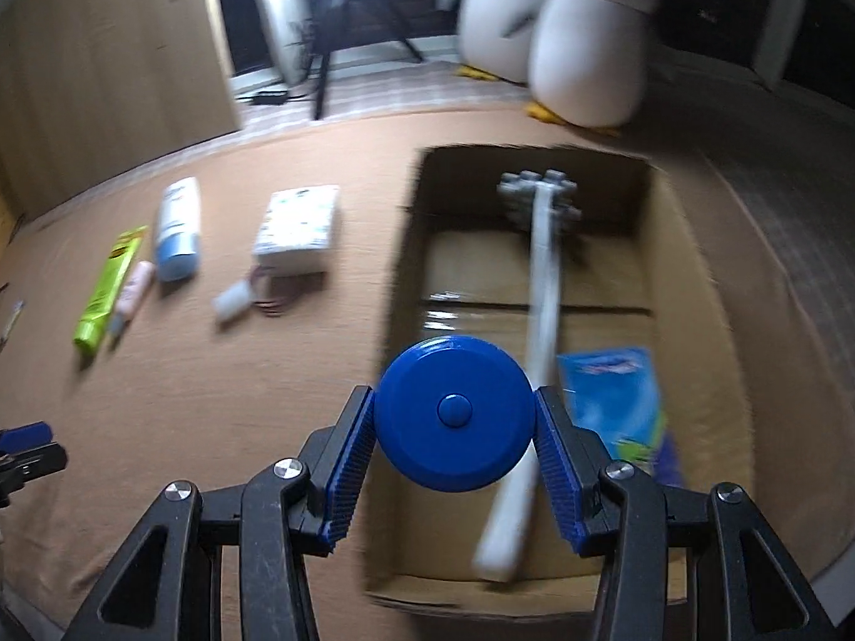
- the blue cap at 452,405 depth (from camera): 10.7cm
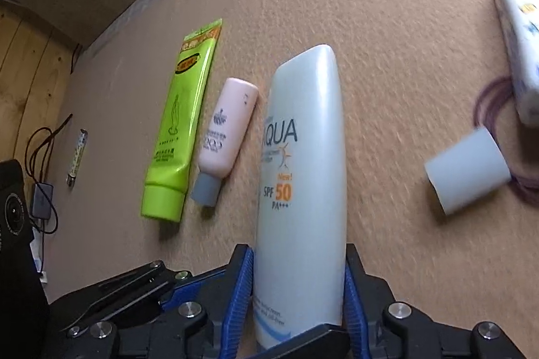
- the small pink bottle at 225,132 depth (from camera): 15.6cm
